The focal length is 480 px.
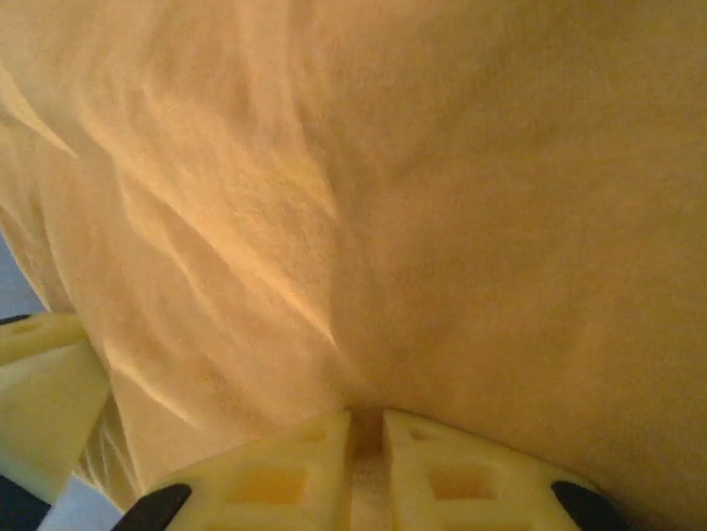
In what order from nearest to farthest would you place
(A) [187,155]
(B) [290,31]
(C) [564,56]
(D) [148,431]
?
(C) [564,56] < (B) [290,31] < (A) [187,155] < (D) [148,431]

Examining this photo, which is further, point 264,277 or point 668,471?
point 264,277

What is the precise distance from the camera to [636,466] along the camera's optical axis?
62 millimetres

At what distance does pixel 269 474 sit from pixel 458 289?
0.038 meters

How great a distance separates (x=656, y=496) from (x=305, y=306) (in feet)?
0.203

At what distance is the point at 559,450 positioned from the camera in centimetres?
6.9

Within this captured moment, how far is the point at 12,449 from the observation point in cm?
12.2

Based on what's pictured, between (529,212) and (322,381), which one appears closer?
(529,212)

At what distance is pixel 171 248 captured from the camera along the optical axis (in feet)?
0.384

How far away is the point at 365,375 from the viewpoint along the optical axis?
0.088 meters

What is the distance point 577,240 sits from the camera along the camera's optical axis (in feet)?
0.198

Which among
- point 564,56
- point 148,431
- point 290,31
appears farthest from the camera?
point 148,431

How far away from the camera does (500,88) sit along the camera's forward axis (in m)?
0.062

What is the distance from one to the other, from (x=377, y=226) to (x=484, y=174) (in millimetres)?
21

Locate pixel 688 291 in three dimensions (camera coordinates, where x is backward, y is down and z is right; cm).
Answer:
(-5.3, 0.3, 3.8)

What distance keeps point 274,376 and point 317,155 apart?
4.7 centimetres

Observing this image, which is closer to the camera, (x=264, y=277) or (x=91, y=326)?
(x=264, y=277)

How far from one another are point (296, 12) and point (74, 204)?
0.107m

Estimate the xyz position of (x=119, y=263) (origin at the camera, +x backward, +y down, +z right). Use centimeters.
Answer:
(-13.5, -0.1, -6.5)

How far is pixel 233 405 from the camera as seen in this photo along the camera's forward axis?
4.36 inches

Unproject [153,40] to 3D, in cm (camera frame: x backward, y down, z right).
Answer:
(-10.3, -4.9, -4.4)

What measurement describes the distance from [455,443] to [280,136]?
60mm

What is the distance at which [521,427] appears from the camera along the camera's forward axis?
0.236 ft
